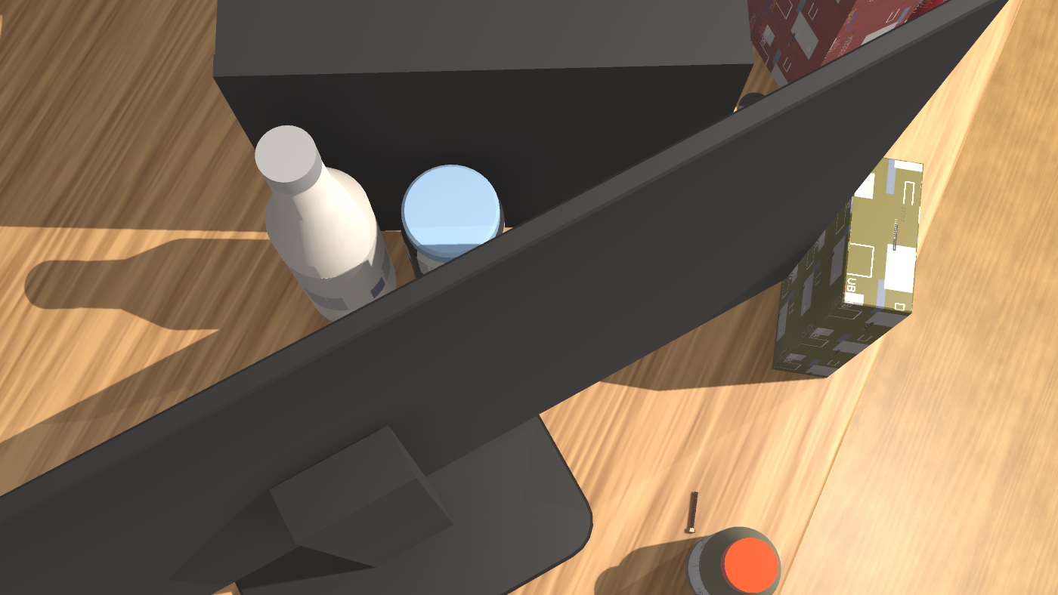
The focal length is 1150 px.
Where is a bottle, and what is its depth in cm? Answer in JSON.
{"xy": [322, 225], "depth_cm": 61.8}
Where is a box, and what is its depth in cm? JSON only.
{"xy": [853, 275], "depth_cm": 60.6}
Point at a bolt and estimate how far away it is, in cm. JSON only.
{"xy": [693, 513], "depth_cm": 74.4}
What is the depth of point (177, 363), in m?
0.77
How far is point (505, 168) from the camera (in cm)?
69.0
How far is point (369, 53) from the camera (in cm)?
56.6
